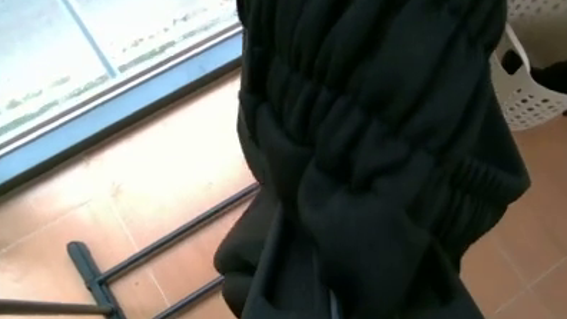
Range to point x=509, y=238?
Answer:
1.32 m
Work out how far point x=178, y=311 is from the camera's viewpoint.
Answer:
1.24 m
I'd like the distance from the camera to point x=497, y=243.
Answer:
1.31 m
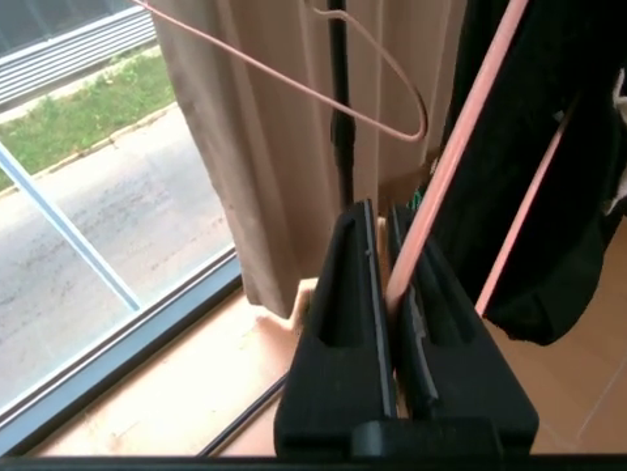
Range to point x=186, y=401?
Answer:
1.28 m
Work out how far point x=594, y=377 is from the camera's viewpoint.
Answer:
1.16 m
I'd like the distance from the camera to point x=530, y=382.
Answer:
1.17 m
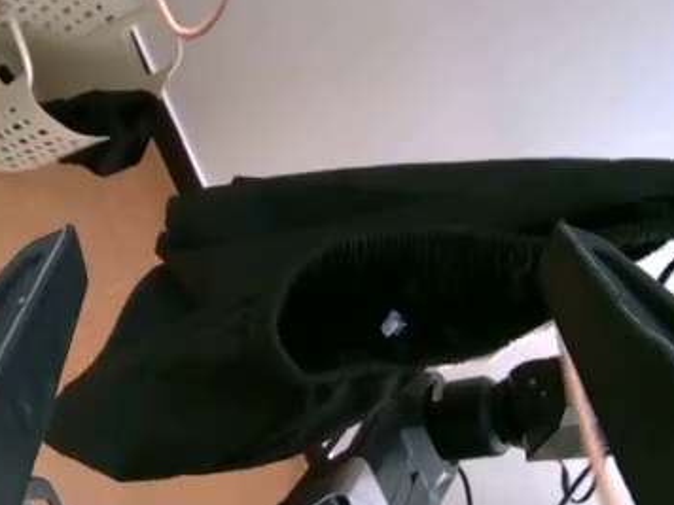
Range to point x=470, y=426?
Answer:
0.67 m
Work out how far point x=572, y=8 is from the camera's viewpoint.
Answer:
1.44 m
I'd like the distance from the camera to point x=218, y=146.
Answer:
1.84 m
